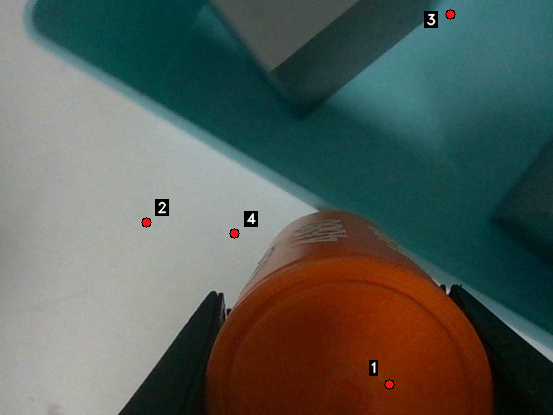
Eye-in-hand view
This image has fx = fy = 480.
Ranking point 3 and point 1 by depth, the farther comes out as point 3.
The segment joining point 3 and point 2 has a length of 0.21 m.
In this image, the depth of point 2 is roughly 0.28 m.
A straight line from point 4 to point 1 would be 0.20 m long.
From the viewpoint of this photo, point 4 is 0.27 m away.
